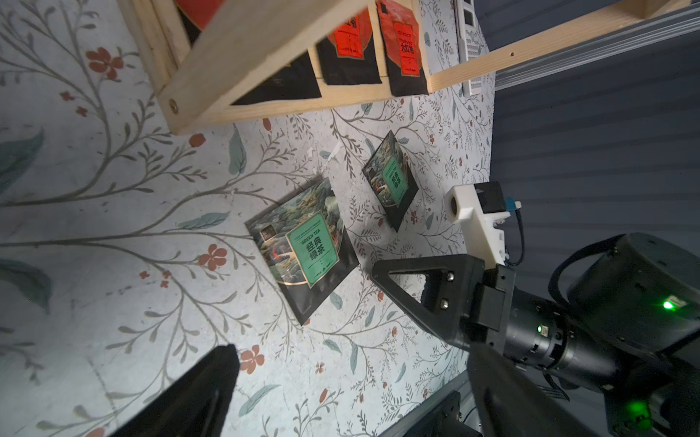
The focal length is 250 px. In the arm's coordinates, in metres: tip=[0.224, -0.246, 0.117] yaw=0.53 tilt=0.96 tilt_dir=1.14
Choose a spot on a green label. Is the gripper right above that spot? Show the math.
Green label: at (310, 239)
Spot straight below the gripper: (232, 302)
Gap right in the image ≈ 0.058 m
Gap up in the image ≈ 0.036 m
Image right, in the arm's axes = (cos(yaw), sin(yaw)) = (cos(0.53), sin(0.53)) = (0.863, 0.506)
Image up, in the arm's axes = (-sin(yaw), cos(yaw)) = (-0.506, 0.863)
Move = gap right * image right + gap up * image up = 0.058 * (0.863, 0.506) + 0.036 * (-0.506, 0.863) = (0.032, 0.060) m
Goal = tip + move = (0.224, -0.246) + (0.032, 0.060) = (0.256, -0.186) m
Length of the move = sqrt(0.032^2 + 0.060^2) = 0.068 m
Lined up (within 0.02 m)? 0.068 >= 0.02, so no
